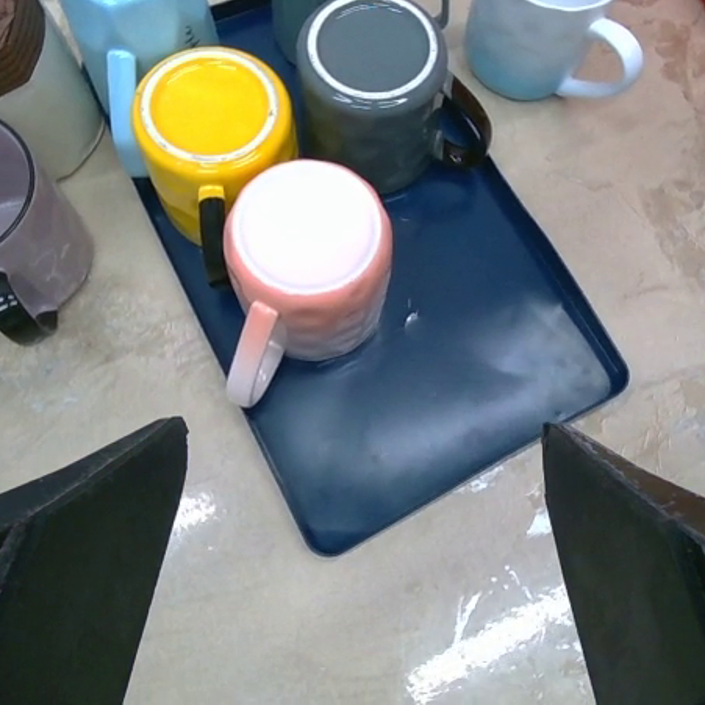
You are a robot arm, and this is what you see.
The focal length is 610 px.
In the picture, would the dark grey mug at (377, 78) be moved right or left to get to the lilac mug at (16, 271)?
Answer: left
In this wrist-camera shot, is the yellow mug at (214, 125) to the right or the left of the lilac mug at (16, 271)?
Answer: right
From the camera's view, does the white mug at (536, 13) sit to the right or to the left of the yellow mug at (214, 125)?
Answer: right
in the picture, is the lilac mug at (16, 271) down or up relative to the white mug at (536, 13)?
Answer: down
